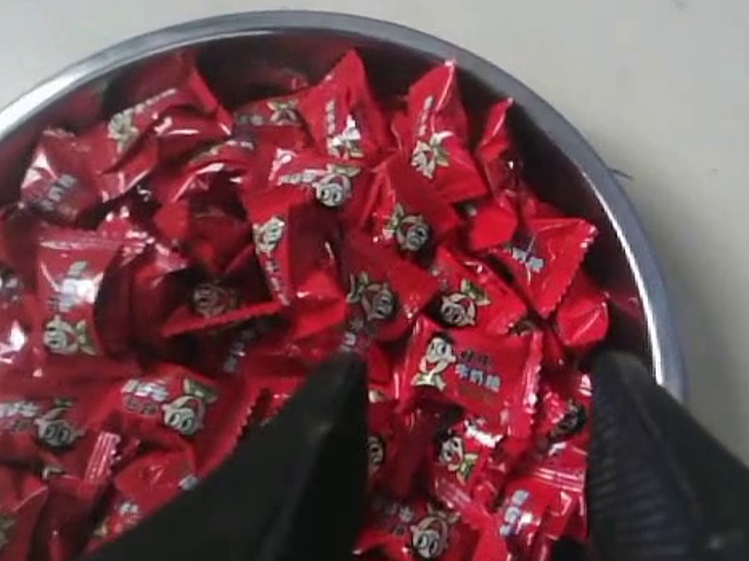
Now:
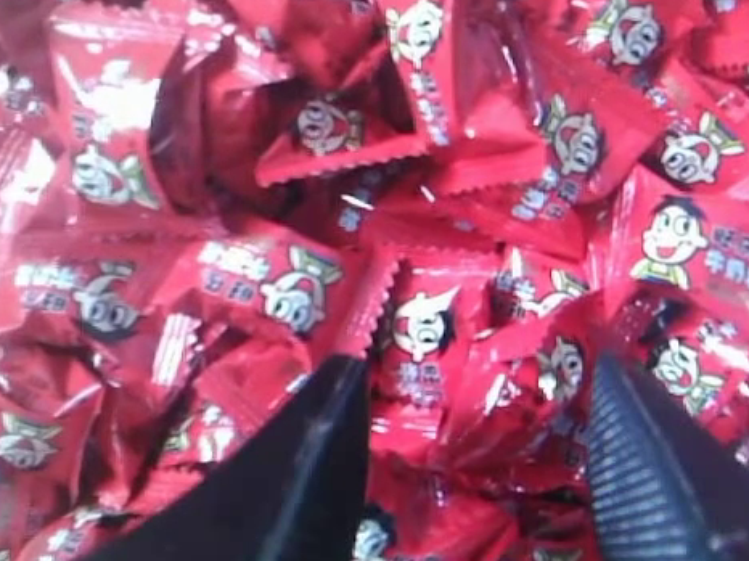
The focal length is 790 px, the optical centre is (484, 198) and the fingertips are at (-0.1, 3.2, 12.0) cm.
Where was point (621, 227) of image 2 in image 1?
[410, 356]
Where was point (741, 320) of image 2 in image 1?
[484, 411]
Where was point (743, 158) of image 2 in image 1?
[490, 307]
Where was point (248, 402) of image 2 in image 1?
[151, 497]
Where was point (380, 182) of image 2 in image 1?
[253, 338]
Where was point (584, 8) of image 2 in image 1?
[379, 217]
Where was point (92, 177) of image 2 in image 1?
[56, 336]
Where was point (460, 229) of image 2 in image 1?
[305, 366]
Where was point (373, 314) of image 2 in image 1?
[240, 424]
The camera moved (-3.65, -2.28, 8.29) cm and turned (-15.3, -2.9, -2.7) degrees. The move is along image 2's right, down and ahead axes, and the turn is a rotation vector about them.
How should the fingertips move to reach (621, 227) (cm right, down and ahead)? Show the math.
Same point in image 1: (410, 356)
Lens distortion: small
Corrected for the turn = (410, 356) rotated by (15.3, 2.9, 2.7) degrees = (449, 140)
Shift in x = 449 − 621 = -172 px
Pixels from centre = 449 − 484 = -35 px
Depth = (focal length × move right − pixels from centre × move ahead) / shift = (790 × (-3.65) − (-35) × 8.29) / (-172) = (-2883.5 − (-290.15)) / (-172) = -2593.35 / (-172) = 15.1 cm
Right of the camera = (x − centre x) × depth / focal length = (621 − 484) × 15.1 / 790 = 2.6 cm
Down from the camera = (y − centre y) × depth / focal length = (227 − 198) × 15.1 / 790 = 0.6 cm
Offset = (right, down, depth) − fingertips = (2.6, 0.6, 15.1) − (-0.1, 3.2, 12.0) = (2.7, -2.6, 3.1) cm
Would closing now pinch that exact spot? no
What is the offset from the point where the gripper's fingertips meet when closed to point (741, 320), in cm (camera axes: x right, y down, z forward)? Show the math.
Same point in image 1: (484, 411)
Lens distortion: small
Corrected for the turn = (484, 411) rotated by (15.3, 2.9, 2.7) degrees = (519, 196)
Shift in x = 519 − 741 = -222 px
Pixels from centre = 519 − 484 = 35 px
Depth = (focal length × move right − pixels from centre × move ahead) / shift = (790 × (-3.65) − 35 × 8.29) / (-222) = (-2883.5 − 290.15) / (-222) = -3173.65 / (-222) = 14.3 cm
Right of the camera = (x − centre x) × depth / focal length = (741 − 484) × 14.3 / 790 = 4.7 cm
Down from the camera = (y − centre y) × depth / focal length = (320 − 198) × 14.3 / 790 = 2.2 cm
Offset = (right, down, depth) − fingertips = (4.7, 2.2, 14.3) − (-0.1, 3.2, 12.0) = (4.8, -1.0, 2.3) cm
Would closing now pinch that exact spot? no
